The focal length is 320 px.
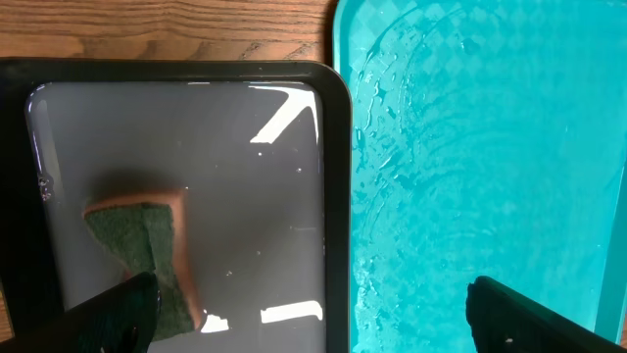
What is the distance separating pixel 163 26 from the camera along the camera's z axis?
0.189 meters

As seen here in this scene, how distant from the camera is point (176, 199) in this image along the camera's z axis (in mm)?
194

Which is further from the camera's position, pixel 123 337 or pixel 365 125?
pixel 365 125

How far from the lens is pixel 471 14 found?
0.228 meters

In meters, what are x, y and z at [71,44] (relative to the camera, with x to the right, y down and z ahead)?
(-0.139, -0.076, 0.180)

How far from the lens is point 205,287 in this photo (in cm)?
22.1

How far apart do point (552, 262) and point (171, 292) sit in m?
0.326

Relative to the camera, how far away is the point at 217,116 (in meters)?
0.201

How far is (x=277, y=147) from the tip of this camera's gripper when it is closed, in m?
0.132

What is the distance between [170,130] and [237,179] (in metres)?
0.051

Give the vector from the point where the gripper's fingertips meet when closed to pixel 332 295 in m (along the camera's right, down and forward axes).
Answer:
(0.014, 0.054, 0.140)

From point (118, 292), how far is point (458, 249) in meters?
0.256

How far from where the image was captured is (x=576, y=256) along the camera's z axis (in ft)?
0.987

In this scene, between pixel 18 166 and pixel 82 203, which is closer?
pixel 18 166

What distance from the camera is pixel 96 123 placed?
18.6 cm

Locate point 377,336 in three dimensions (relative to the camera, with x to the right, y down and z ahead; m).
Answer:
(0.053, 0.134, 0.266)

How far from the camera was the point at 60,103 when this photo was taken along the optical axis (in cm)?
18.0

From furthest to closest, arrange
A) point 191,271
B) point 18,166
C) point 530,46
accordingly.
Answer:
point 530,46 → point 191,271 → point 18,166

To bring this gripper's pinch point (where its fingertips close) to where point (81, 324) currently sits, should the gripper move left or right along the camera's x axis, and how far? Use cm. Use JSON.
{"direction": "left", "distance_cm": 4.6}

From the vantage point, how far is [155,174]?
0.656ft

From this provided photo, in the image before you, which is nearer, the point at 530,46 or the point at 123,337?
the point at 123,337

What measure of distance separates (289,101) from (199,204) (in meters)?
0.090

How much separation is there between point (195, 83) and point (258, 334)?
183 millimetres

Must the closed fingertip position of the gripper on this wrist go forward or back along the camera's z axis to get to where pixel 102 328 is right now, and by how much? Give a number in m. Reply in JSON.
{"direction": "back", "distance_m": 0.025}

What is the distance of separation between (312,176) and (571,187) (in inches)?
9.46

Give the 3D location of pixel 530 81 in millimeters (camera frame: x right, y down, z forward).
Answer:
(172, -76, 251)

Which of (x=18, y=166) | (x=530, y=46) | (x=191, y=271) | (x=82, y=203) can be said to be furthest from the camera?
(x=530, y=46)
